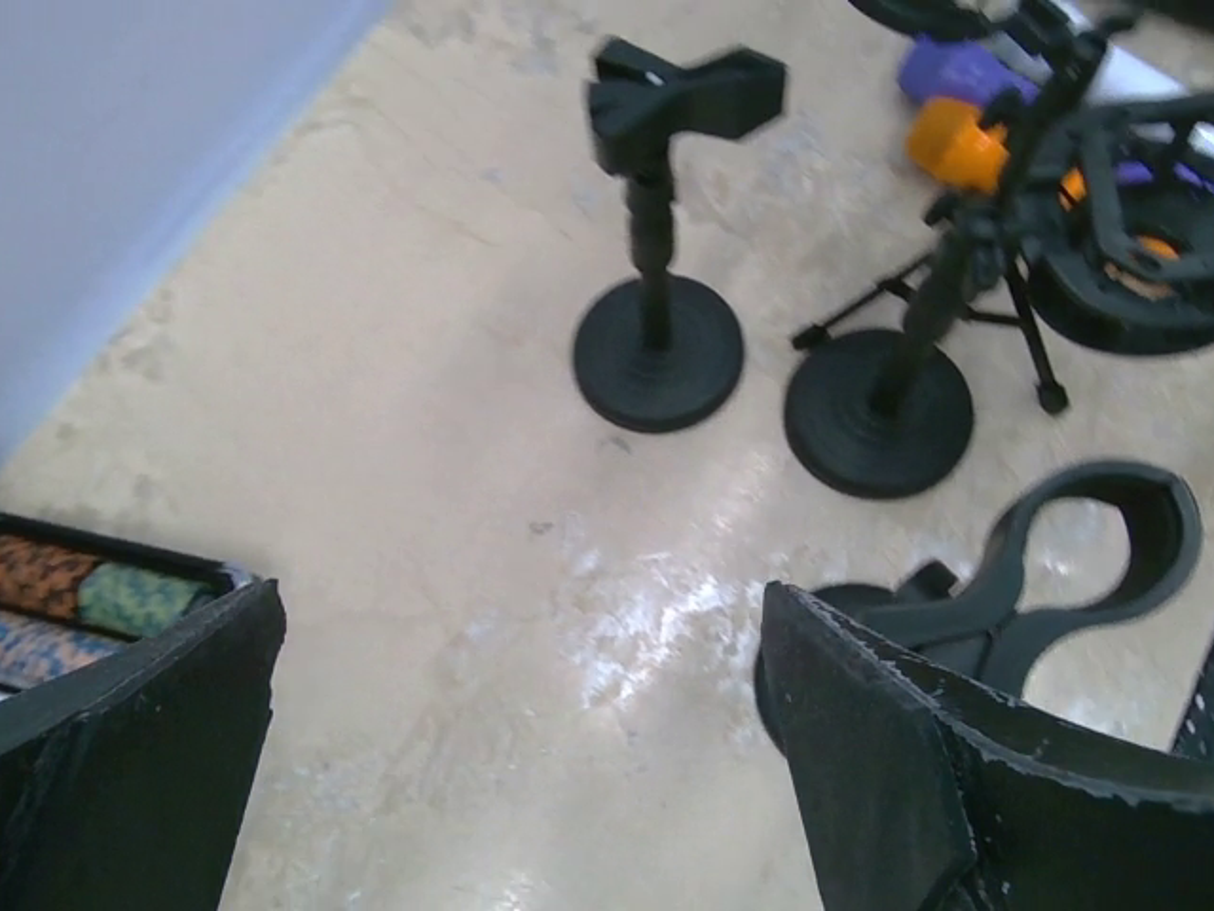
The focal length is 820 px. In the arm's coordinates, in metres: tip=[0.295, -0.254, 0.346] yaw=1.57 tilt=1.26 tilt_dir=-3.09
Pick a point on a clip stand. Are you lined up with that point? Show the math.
Clip stand: at (661, 333)
Going straight down, the gripper lands at: (636, 744)
Offset right in the image ≈ 0.025 m
Offset up in the image ≈ 0.234 m
Image right, in the arm's axes = (cos(yaw), sin(yaw)) = (cos(1.57), sin(1.57)) = (0.001, 1.000)
Image up, in the arm's axes = (-sin(yaw), cos(yaw)) = (-1.000, 0.001)
Move = offset right × image right + offset up × image up = 0.025 × (0.001, 1.000) + 0.234 × (-1.000, 0.001) = (-0.234, 0.025) m
Target = tip + move = (0.295, -0.254) + (-0.234, 0.025) = (0.061, -0.229) m
Distance to move = √((-0.234)² + 0.025²) = 0.235 m
Lined up (within 0.02 m)? 0.235 ≥ 0.02, so no
